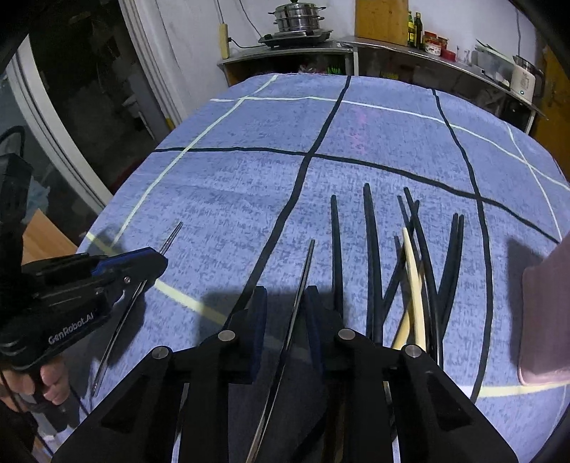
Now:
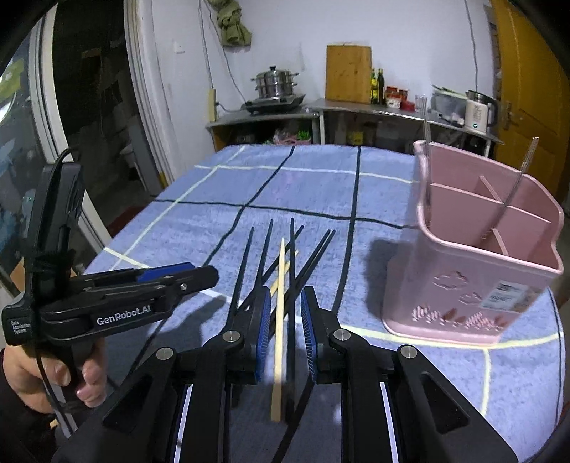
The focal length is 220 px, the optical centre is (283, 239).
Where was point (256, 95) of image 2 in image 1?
[276, 30]
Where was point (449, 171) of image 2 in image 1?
out of view
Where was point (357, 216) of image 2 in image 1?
[480, 193]
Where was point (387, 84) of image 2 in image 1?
[425, 29]
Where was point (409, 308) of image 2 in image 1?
out of view
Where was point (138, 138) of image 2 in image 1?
[140, 86]
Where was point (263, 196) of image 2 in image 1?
[332, 140]
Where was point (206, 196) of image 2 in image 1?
[233, 139]
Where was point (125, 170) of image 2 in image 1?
[131, 121]
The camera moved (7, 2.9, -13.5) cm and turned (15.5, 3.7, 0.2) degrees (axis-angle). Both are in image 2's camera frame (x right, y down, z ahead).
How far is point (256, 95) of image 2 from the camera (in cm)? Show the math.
Match in image 1: (276, 30)
Lens distortion: too large to triangulate
Depth ≈ 144.0 cm
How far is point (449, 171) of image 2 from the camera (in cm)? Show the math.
Match in image 1: out of view, so can't triangulate
Depth ≈ 14.4 cm
